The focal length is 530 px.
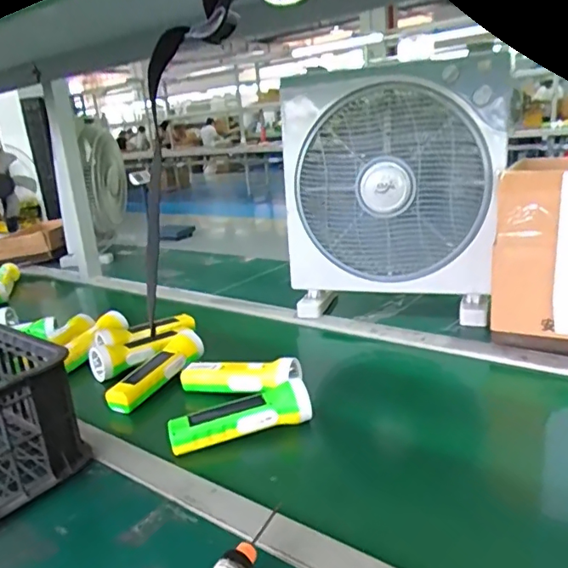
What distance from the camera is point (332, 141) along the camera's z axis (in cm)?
95.1

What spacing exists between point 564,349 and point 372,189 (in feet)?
1.246

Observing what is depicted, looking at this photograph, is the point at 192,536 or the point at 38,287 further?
the point at 38,287

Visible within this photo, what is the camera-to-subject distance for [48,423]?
582 millimetres

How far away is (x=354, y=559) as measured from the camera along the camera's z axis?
1.480 ft

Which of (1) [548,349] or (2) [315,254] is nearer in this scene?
(1) [548,349]

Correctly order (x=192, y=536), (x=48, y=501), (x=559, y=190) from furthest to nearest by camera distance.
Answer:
(x=559, y=190)
(x=48, y=501)
(x=192, y=536)

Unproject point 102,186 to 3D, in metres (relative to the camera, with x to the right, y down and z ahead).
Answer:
(-0.543, -0.291, 1.599)

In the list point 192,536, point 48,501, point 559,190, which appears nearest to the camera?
point 192,536

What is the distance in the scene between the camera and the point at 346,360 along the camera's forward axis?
1002 mm

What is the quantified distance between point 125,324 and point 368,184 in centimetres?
50.3

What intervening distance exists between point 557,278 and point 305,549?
492 millimetres

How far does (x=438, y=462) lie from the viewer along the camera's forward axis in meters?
0.964

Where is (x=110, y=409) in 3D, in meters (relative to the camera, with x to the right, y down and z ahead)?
(-0.240, 0.174, 0.741)

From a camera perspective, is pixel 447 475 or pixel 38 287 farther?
pixel 38 287

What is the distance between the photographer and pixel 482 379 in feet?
2.708

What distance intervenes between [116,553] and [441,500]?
2.208 ft

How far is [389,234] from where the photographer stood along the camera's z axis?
937 millimetres

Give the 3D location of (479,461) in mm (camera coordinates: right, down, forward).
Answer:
(331, 300, 905)

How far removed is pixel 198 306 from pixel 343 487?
46.3 cm

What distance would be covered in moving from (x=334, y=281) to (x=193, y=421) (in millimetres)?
512

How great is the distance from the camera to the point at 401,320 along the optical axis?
3.199 feet

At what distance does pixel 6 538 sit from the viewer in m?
0.509
